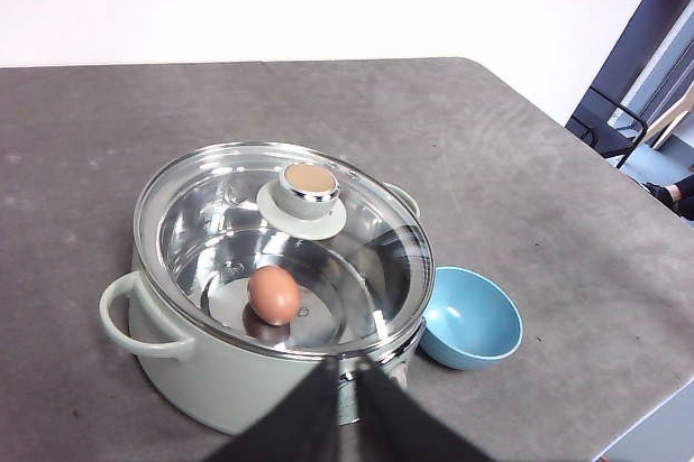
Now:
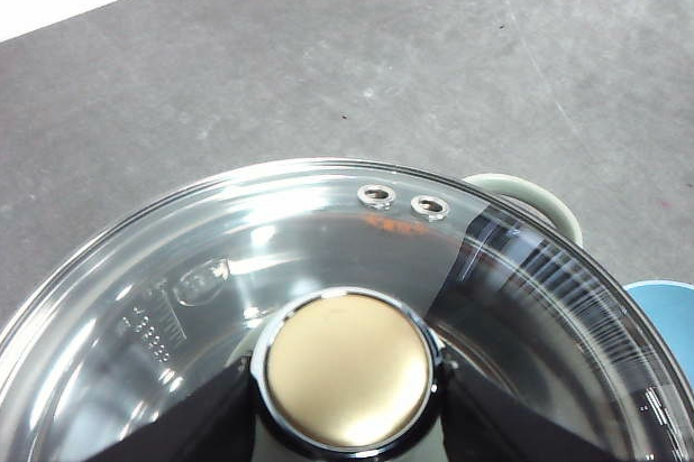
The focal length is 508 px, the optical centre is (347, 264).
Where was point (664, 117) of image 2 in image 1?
[513, 217]
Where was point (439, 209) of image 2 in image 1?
[359, 183]
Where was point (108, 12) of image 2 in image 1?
[192, 68]
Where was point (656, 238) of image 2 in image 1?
[485, 271]
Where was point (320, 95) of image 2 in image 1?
[313, 149]
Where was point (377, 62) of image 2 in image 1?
[352, 142]
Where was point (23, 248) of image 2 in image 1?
[118, 174]
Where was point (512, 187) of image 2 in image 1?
[397, 192]
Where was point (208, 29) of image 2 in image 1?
[253, 95]
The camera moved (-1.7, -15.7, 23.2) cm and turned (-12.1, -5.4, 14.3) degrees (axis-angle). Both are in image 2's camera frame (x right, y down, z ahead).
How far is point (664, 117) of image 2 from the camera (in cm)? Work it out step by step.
Same point in image 1: (513, 217)
Lens distortion: small
Without the rotation = (513, 217) rotated by (12.1, 5.4, -14.3) degrees = (545, 52)
Shift in x = 545 − 664 = -119 px
Pixels from centre = 545 − 347 = 198 px
Depth = (focal length × move right − pixels from centre × move ahead) ÷ shift = (508 × (-1.7) − 198 × 23.2) ÷ (-119) = (-863.6 − 4593.6) ÷ (-119) = -5457.2 ÷ (-119) = 45.9 cm
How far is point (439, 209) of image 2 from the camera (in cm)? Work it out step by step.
Same point in image 1: (359, 183)
Lens distortion: small
Without the rotation = (359, 183) rotated by (12.1, 5.4, -14.3) degrees = (373, 61)
Shift in y = 61 − 209 = -148 px
Pixels from centre = 61 − 264 = -203 px
Depth = (focal length × move down − pixels from centre × move ahead) ÷ shift = (508 × (-15.7) − (-203) × 23.2) ÷ (-148) = (-7975.6 − (-4709.6)) ÷ (-148) = -3266 ÷ (-148) = 22.1 cm
